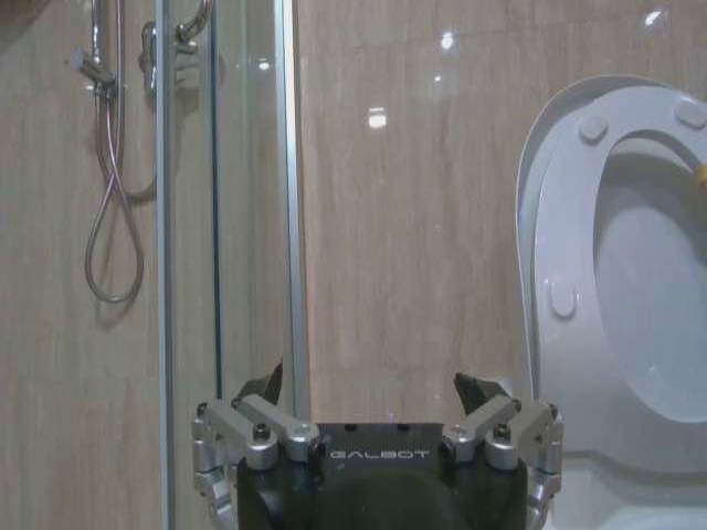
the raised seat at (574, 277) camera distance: 47.7 cm
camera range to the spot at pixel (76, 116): 91.2 cm
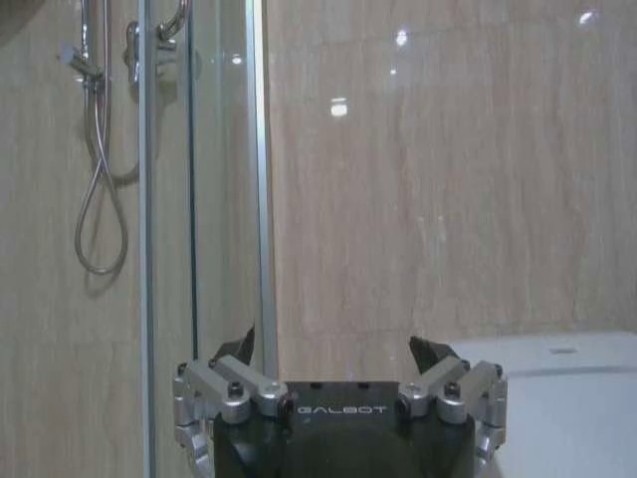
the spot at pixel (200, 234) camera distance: 47.0 cm
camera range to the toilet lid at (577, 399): 44.5 cm
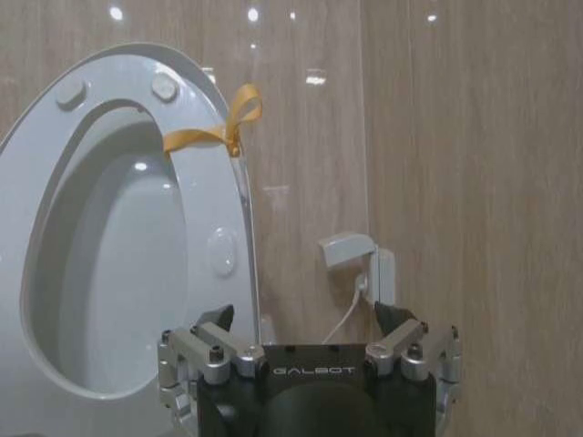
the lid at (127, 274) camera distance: 44.3 cm
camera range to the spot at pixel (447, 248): 47.4 cm
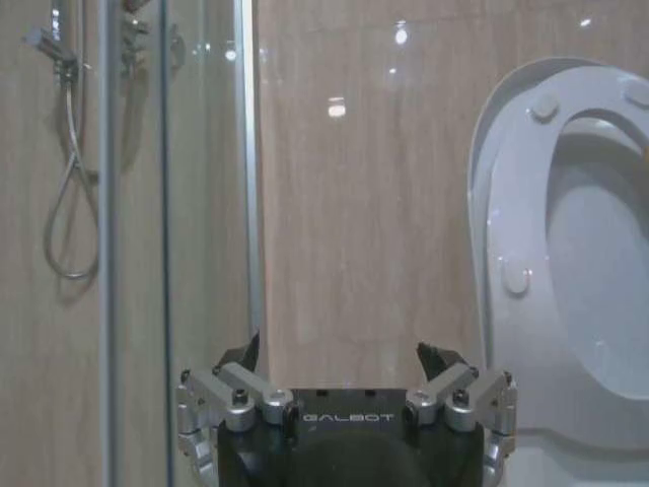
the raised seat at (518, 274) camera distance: 42.9 cm
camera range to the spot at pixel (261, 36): 84.6 cm
